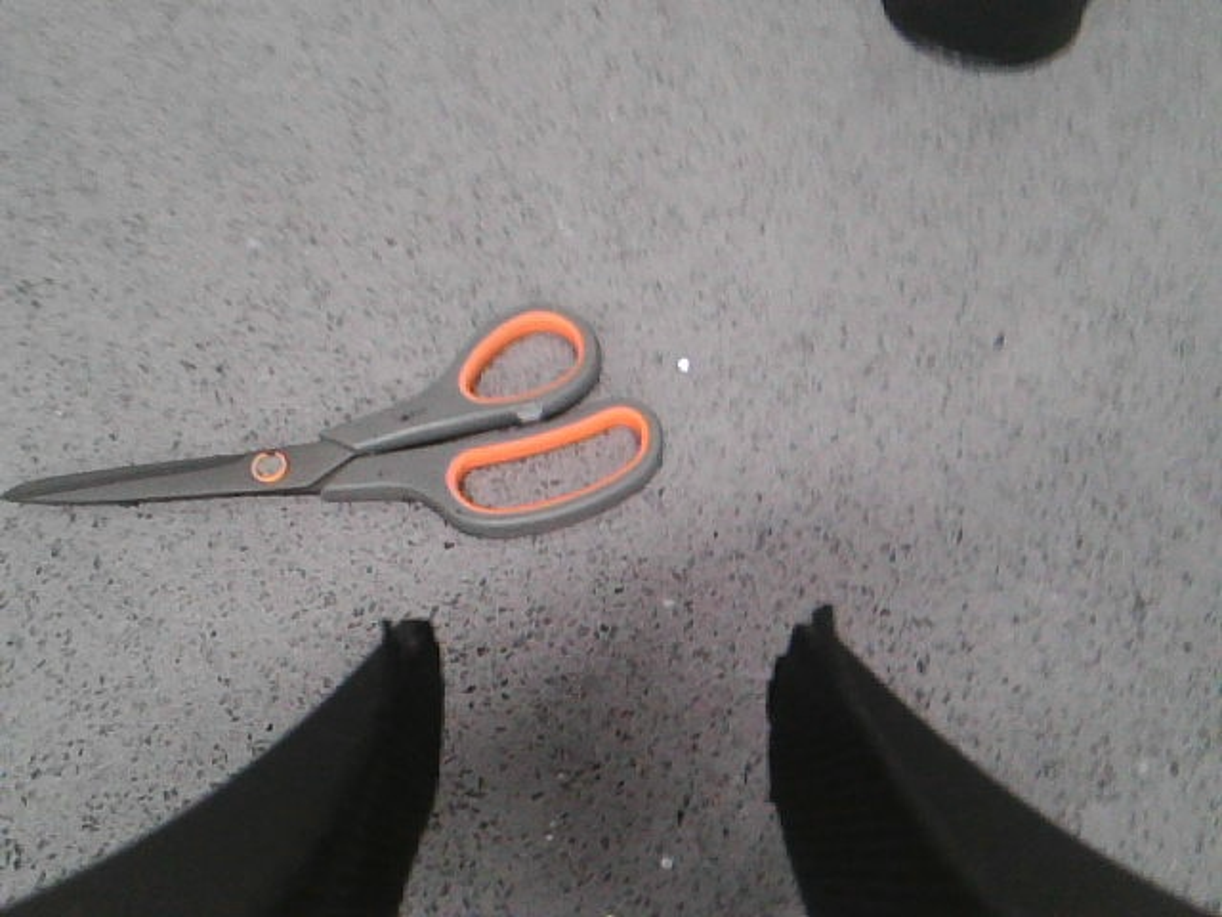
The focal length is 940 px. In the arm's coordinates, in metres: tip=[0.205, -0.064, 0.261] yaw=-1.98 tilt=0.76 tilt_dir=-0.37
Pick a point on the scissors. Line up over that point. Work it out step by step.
Scissors: pixel (413, 449)
Where the gripper would land: (609, 766)
Offset right in the picture ~ -0.064 m
Offset up in the picture ~ 0.092 m
Picture right, in the arm's axes = (cos(yaw), sin(yaw)) = (cos(-1.98), sin(-1.98)) = (-0.398, -0.917)
Picture up, in the arm's axes = (-sin(yaw), cos(yaw)) = (0.917, -0.398)
Move = offset right * picture right + offset up * picture up = -0.064 * (-0.398, -0.917) + 0.092 * (0.917, -0.398) = (0.110, 0.022) m
Goal = tip + move = (0.205, -0.064) + (0.110, 0.022) = (0.315, -0.042) m
Length of the move = sqrt(0.110**2 + 0.022**2) = 0.112 m
Lined up already (within 0.02 m)? 0.112 >= 0.02, so no
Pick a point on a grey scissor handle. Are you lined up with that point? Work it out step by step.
Grey scissor handle: pixel (447, 411)
Where the gripper would land: (609, 766)
Offset right in the picture ~ -0.053 m
Offset up in the picture ~ 0.105 m
Picture right, in the arm's axes = (cos(yaw), sin(yaw)) = (cos(-1.98), sin(-1.98)) = (-0.398, -0.917)
Picture up, in the arm's axes = (-sin(yaw), cos(yaw)) = (0.917, -0.398)
Move = offset right * picture right + offset up * picture up = -0.053 * (-0.398, -0.917) + 0.105 * (0.917, -0.398) = (0.117, 0.007) m
Goal = tip + move = (0.205, -0.064) + (0.117, 0.007) = (0.322, -0.057) m
Length of the move = sqrt(0.117**2 + 0.007**2) = 0.117 m
Lined up (within 0.02 m)? 0.117 >= 0.02, so no
